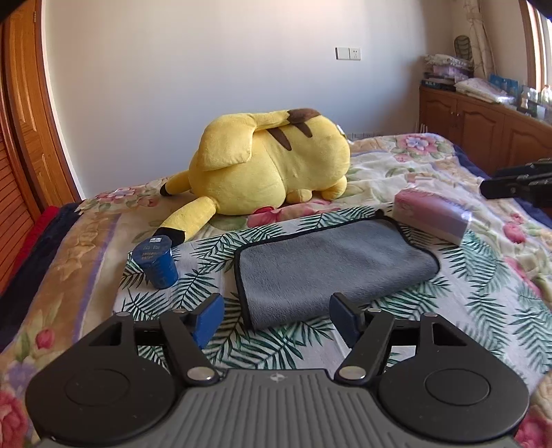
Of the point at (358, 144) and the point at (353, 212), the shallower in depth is the point at (353, 212).
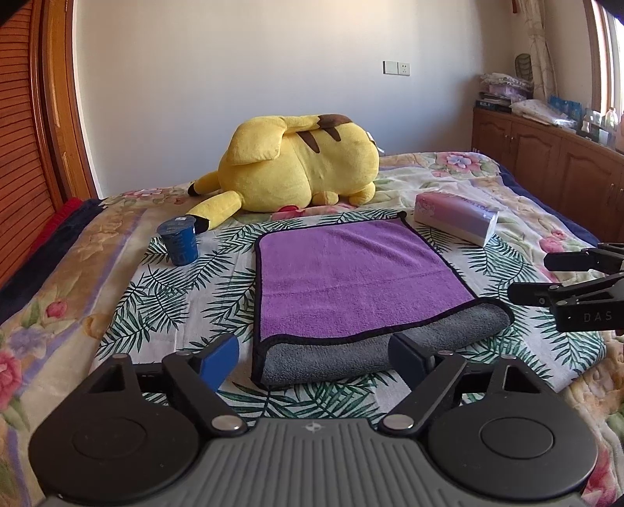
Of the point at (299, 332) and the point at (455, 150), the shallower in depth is the point at (299, 332).
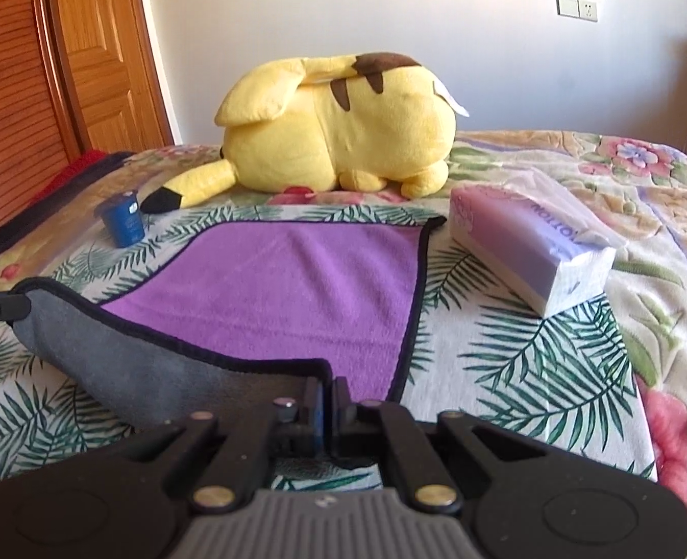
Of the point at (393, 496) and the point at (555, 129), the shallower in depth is the point at (393, 496).
